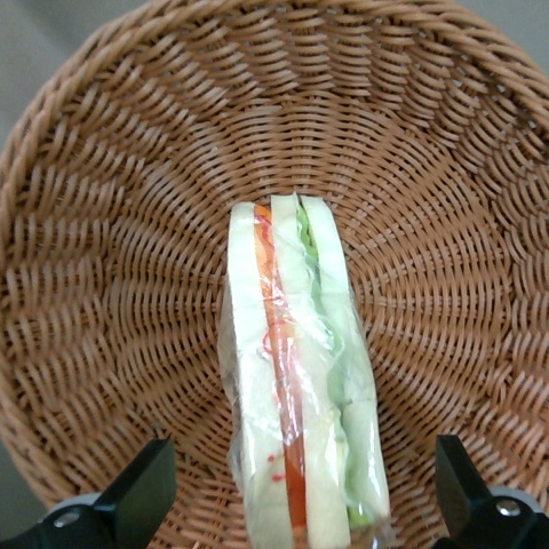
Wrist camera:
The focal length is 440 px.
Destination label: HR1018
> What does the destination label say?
The destination label says HR1018.
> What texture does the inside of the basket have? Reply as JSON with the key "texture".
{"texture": "woven"}
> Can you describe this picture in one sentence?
A sandwich in clear plastic wrap lies in a round brown wicker basket, with two black gripper fingers reaching in at the bottom corners.
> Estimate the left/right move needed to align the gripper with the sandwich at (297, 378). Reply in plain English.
0.1 centimetres to the left to line up with the sandwich at (297, 378).
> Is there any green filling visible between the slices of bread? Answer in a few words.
Yes, there is.
